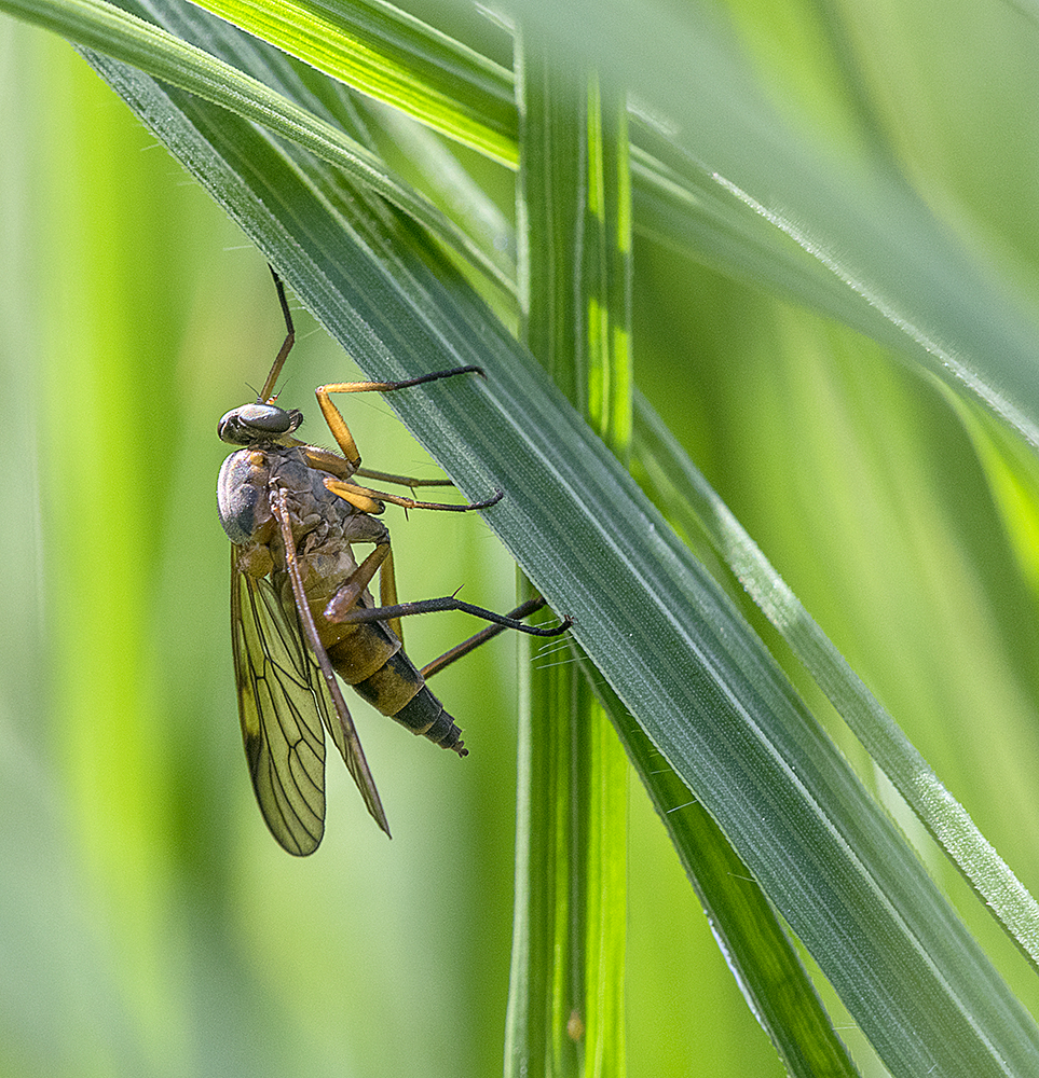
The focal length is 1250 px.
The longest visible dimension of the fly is 20 mm.
